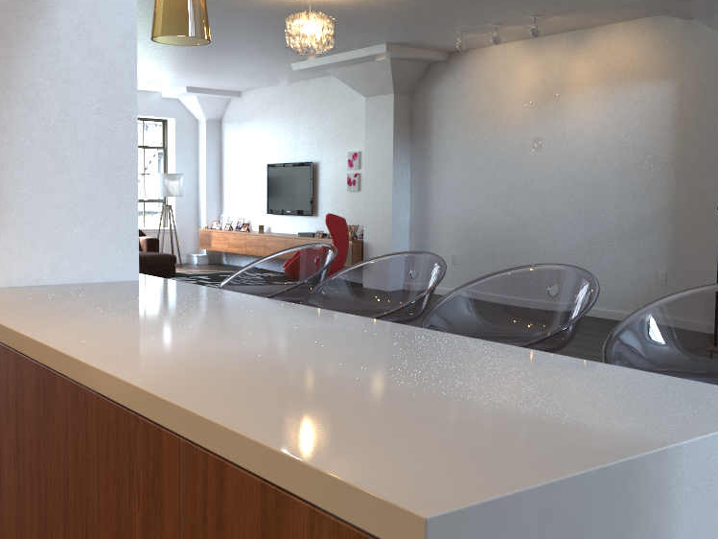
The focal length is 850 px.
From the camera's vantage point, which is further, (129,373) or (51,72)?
(51,72)

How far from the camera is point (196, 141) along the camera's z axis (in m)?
15.2

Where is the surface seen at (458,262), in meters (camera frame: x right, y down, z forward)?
(1.23, -0.09, 10.45)

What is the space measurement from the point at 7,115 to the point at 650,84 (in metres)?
6.67

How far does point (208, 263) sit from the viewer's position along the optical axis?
15.1 metres

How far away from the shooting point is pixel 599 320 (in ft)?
28.1

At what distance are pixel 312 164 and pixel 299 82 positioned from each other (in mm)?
1350

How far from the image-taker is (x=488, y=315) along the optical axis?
261cm

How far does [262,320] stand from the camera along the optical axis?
2.38m

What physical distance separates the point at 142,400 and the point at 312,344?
21.7 inches

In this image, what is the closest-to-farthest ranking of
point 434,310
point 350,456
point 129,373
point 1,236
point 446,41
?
1. point 350,456
2. point 129,373
3. point 434,310
4. point 1,236
5. point 446,41

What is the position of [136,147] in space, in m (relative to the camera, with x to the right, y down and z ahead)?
(-0.90, -0.49, 3.43)

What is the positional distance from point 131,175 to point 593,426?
8.37 feet

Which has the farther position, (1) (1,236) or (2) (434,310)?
(1) (1,236)

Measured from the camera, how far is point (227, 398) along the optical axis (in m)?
1.47

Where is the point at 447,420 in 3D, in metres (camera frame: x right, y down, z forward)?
(0.14, 0.24, 1.33)

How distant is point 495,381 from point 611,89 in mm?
7598

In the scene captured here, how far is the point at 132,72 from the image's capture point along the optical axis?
340 centimetres

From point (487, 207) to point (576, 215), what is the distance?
4.31 feet

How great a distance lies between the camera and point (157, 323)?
7.58ft

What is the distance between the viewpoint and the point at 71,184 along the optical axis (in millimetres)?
3287

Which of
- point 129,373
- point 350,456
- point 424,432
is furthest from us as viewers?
point 129,373

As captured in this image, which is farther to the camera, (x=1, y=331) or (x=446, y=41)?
(x=446, y=41)
